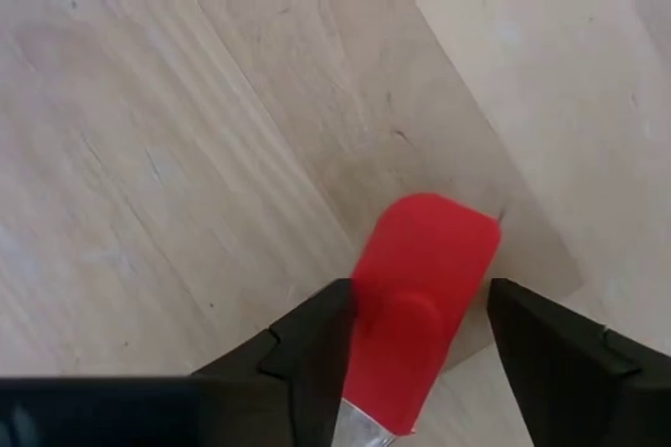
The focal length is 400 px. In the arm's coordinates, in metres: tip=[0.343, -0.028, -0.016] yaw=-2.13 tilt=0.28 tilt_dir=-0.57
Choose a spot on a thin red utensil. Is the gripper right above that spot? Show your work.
Thin red utensil: pixel (435, 240)
Spot straight below the gripper: (420, 295)
Gap right in the picture ~ 0.001 m
Gap up in the picture ~ 0.018 m
Picture right, in the arm's axes = (cos(yaw), sin(yaw)) = (cos(-2.13), sin(-2.13)) = (-0.531, -0.848)
Picture up, in the arm's axes = (-sin(yaw), cos(yaw)) = (0.848, -0.531)
Move = gap right * picture right + gap up * picture up = 0.001 * (-0.531, -0.848) + 0.018 * (0.848, -0.531) = (0.015, -0.010) m
Goal = tip + move = (0.343, -0.028) + (0.015, -0.010) = (0.358, -0.038) m
Distance to move = sqrt(0.015**2 + (-0.010)**2) = 0.018 m
Lined up (within 0.02 m)? 0.018 < 0.02, so yes
